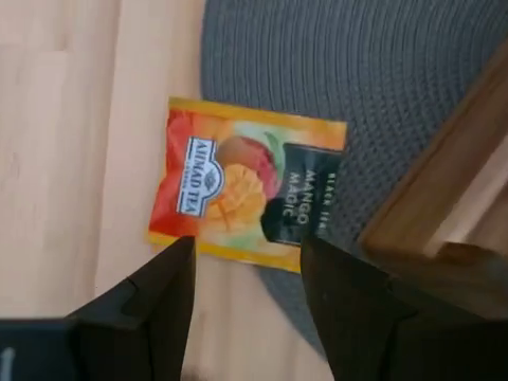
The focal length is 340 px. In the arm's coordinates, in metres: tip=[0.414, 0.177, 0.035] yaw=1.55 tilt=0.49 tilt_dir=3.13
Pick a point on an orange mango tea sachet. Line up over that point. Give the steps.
Orange mango tea sachet: pixel (242, 186)
Going straight down, the gripper lands at: (242, 250)
Offset right in the picture ~ -0.001 m
Offset up in the picture ~ 0.027 m
Picture right, in the arm's axes = (cos(yaw), sin(yaw)) = (cos(1.55), sin(1.55)) = (0.021, 1.000)
Picture up, in the arm's axes = (-sin(yaw), cos(yaw)) = (-1.000, 0.021)
Move = offset right * picture right + offset up * picture up = -0.001 * (0.021, 1.000) + 0.027 * (-1.000, 0.021) = (-0.027, 0.000) m
Target = tip + move = (0.414, 0.177) + (-0.027, 0.000) = (0.387, 0.177) m
Length of the move = sqrt((-0.027)**2 + 0.000**2) = 0.027 m
Already lined up (within 0.02 m)? 0.027 >= 0.02, so no
